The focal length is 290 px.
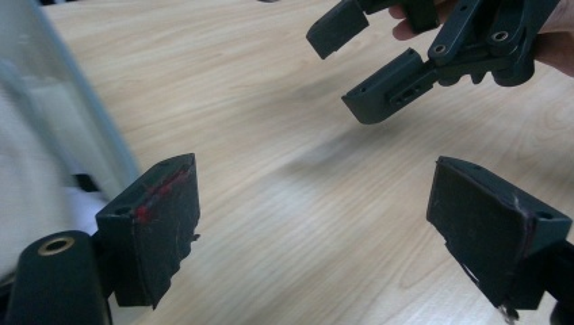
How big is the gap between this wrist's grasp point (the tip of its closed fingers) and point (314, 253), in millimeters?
96

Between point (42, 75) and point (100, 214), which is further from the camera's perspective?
point (42, 75)

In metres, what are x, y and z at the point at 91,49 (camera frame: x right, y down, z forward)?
(-0.208, -0.121, 0.310)

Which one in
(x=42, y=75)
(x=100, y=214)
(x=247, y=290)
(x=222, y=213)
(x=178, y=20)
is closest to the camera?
(x=100, y=214)

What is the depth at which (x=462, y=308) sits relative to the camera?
181 mm

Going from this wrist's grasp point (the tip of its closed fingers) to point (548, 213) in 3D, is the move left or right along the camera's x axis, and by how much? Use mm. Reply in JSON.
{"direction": "right", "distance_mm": 48}

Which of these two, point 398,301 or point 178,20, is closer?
point 398,301

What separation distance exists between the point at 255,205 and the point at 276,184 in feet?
0.08

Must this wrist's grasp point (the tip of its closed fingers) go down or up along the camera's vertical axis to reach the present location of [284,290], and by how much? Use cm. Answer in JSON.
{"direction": "down", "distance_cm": 7.0}

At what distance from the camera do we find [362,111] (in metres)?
0.15

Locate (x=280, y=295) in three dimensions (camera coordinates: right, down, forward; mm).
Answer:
(-4, 79, 175)

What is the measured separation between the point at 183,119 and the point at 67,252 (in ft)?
0.70

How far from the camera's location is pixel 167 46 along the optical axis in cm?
32.8

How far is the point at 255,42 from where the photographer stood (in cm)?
35.2

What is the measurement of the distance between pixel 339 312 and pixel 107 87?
0.28m

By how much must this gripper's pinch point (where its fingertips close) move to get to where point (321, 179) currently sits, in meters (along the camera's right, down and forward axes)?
(0.018, 0.006, 0.120)

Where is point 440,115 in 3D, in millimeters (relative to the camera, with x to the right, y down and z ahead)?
(157, -48, 300)

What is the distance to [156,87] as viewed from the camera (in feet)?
0.93

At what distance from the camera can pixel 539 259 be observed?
0.07m

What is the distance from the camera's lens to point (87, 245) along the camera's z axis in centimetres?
6.1

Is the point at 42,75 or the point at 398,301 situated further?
the point at 42,75

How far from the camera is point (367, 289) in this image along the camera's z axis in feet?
0.60

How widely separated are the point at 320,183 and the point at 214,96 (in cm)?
13.5

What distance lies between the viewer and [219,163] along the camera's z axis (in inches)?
9.15

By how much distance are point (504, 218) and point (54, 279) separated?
0.10m

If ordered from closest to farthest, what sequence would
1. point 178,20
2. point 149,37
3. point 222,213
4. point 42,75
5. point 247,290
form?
1. point 247,290
2. point 222,213
3. point 42,75
4. point 149,37
5. point 178,20

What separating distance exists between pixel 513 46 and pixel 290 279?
0.16 metres
